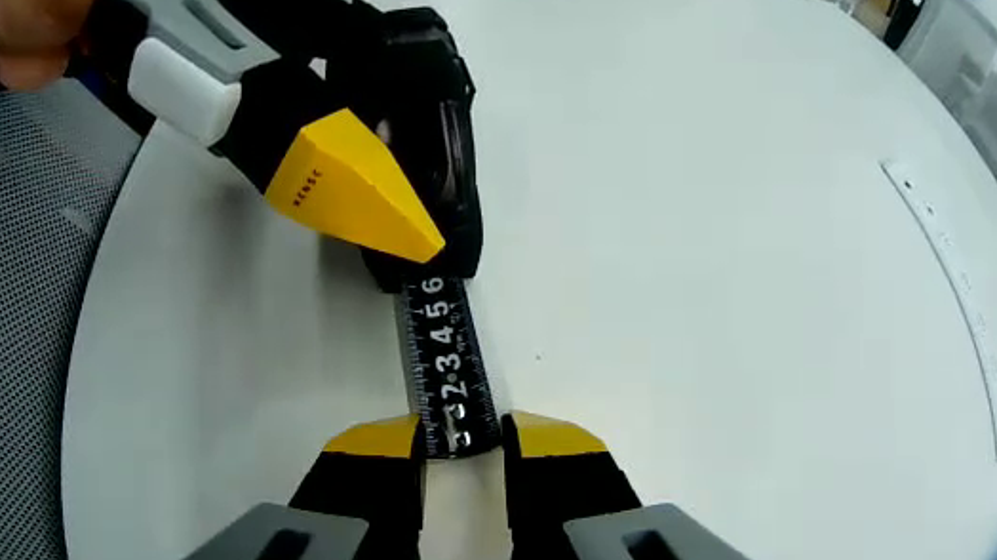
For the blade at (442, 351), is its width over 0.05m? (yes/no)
no
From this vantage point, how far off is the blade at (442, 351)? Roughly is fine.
about 12cm
